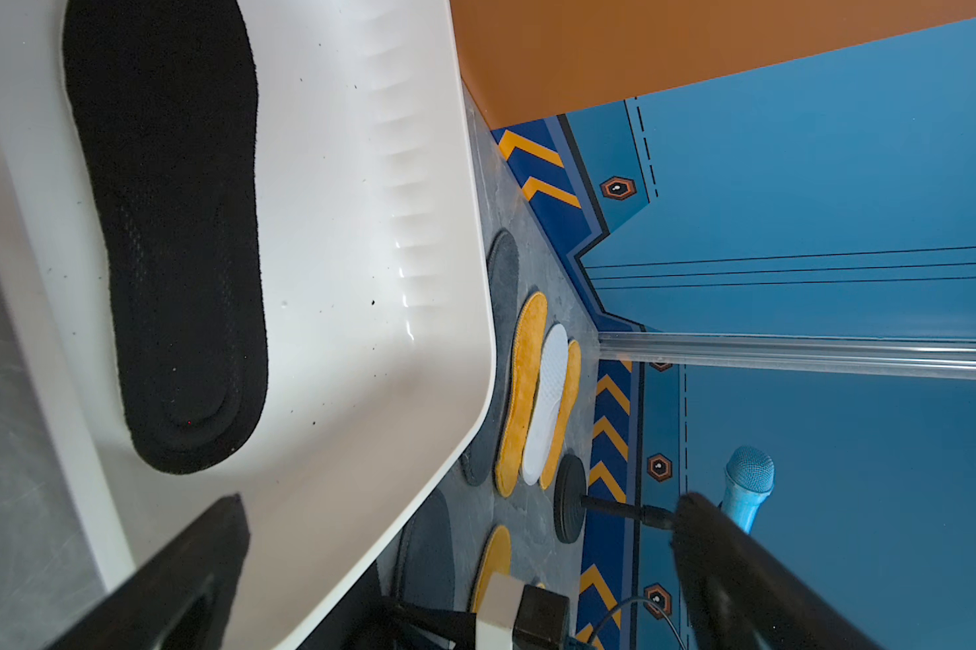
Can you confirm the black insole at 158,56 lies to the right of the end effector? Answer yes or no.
no
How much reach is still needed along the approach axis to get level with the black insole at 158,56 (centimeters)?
roughly 15.3 centimeters
